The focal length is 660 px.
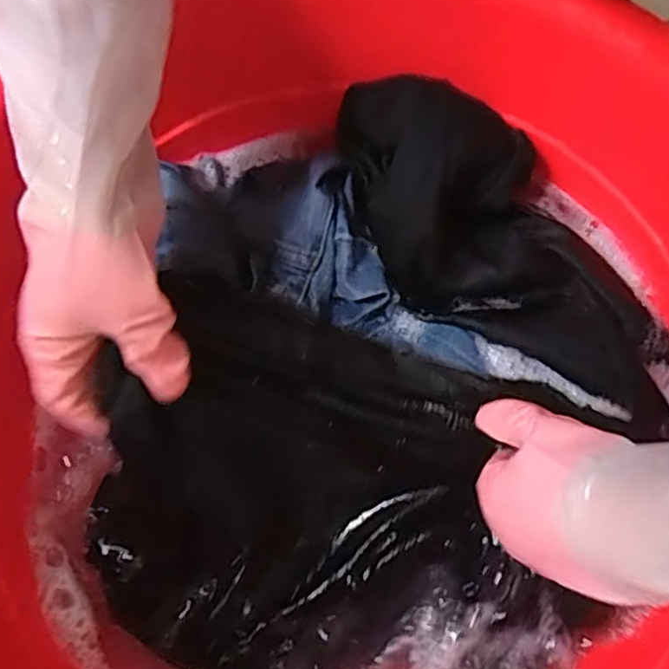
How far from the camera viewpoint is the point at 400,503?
417 millimetres

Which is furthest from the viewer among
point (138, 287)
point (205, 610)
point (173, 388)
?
point (205, 610)

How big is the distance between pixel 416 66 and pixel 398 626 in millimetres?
364

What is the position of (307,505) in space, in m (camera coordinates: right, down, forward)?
(-0.016, 0.106, 0.414)

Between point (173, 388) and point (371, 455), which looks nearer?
point (173, 388)

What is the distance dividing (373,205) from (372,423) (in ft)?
0.446

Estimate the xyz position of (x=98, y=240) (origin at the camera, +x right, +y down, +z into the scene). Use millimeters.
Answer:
(-107, -43, 308)

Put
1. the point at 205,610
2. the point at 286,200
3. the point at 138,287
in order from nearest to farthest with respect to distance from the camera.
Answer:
the point at 138,287 → the point at 205,610 → the point at 286,200

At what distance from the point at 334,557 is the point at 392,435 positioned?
0.278ft

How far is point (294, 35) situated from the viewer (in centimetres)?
41.1

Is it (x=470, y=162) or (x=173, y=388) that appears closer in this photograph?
(x=173, y=388)

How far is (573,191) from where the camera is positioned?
0.461 metres

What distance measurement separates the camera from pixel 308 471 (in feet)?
1.354

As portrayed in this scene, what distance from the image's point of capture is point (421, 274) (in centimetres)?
41.0

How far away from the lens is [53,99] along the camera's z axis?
0.294 m

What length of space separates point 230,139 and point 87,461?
0.244 m

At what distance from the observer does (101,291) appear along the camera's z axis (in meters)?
0.320

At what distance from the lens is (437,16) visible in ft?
1.340

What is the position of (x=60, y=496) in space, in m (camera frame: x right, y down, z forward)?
(-0.171, 0.102, 0.429)

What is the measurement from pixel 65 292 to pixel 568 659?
36.7cm

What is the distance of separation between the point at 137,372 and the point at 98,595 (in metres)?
0.158

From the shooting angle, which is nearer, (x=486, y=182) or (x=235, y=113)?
(x=486, y=182)

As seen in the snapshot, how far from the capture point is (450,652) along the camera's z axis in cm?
41.4
